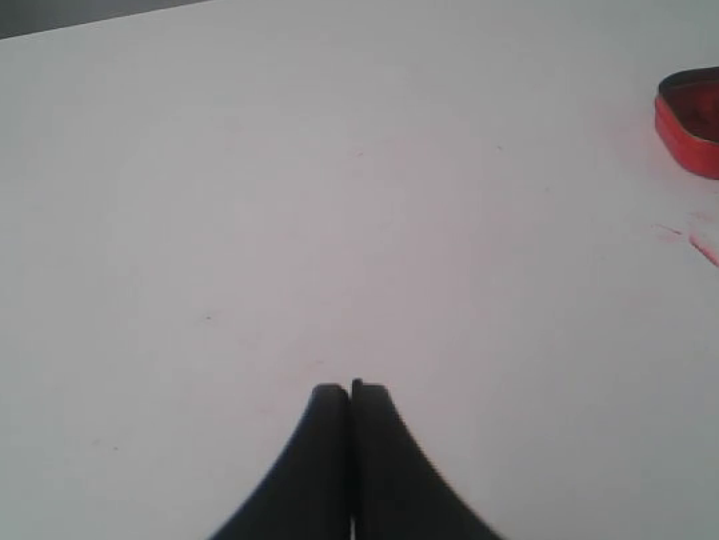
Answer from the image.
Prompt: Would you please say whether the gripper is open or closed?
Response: The gripper appears to be closed, with its fingers together.

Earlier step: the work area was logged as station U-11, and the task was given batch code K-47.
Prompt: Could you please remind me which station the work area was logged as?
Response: Station U-11

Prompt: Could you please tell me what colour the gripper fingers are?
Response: Black or very dark grey

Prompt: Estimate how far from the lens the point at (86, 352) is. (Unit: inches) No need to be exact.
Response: About 14 inches

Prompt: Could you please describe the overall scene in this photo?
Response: The photo looks down at a mostly bare, pale surface with a few small specks and faint reddish marks. Part of a red object with a dark rim is visible at the right edge, with a thin reddish item below it. Dark gripper fingers reach in from the bottom of the view.

